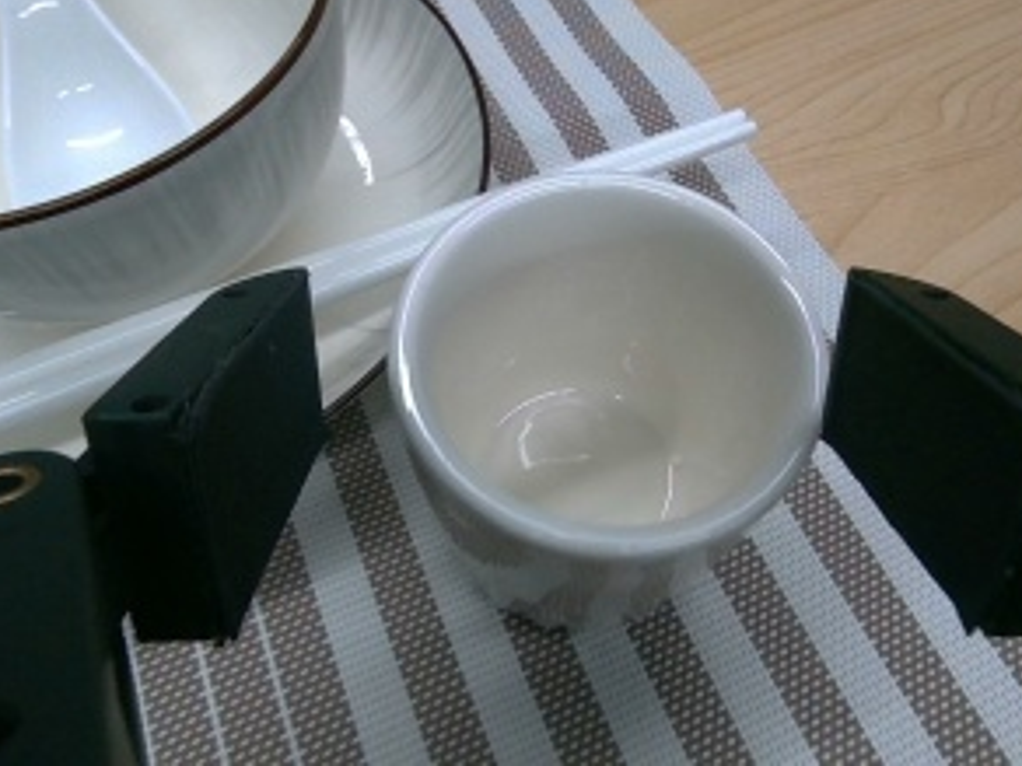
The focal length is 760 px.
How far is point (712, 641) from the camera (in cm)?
15.6
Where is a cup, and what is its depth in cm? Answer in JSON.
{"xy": [607, 348], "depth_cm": 14.3}
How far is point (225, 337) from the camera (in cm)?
8.4
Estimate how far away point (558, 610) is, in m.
0.140
